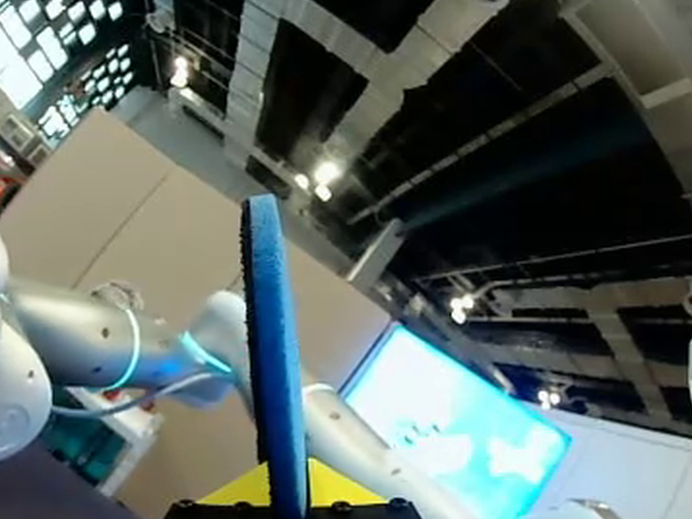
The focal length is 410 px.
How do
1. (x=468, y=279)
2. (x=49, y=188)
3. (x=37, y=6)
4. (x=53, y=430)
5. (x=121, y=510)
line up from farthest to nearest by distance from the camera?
(x=468, y=279)
(x=37, y=6)
(x=49, y=188)
(x=53, y=430)
(x=121, y=510)

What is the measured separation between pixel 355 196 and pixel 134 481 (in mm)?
6659

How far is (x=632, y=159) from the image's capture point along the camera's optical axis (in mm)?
3797

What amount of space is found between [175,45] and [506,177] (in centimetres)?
626.8

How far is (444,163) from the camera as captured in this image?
5942 mm

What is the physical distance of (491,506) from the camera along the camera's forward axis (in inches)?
57.00

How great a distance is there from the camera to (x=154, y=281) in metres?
2.057

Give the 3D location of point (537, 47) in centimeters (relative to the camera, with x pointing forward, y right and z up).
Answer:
(368.4, 212.5, 233.1)

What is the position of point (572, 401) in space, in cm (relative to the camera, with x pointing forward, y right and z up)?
(767.6, 510.3, -294.2)

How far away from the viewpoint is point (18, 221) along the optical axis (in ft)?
6.348

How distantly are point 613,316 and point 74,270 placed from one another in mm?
7182

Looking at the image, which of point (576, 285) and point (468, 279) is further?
point (468, 279)

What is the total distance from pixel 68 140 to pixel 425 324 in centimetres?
775.4

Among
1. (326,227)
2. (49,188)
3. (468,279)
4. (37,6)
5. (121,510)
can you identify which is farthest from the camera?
(326,227)

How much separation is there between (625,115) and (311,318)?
160.88 inches

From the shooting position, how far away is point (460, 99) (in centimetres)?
491.3

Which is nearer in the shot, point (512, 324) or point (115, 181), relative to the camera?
point (115, 181)

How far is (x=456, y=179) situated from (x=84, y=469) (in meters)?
5.847

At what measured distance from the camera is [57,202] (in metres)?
2.036

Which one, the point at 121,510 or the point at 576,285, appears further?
the point at 576,285

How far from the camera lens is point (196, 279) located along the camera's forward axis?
210.5 centimetres

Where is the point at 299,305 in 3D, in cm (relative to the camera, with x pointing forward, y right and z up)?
(210.9, -24.0, -23.6)

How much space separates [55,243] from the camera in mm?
1980
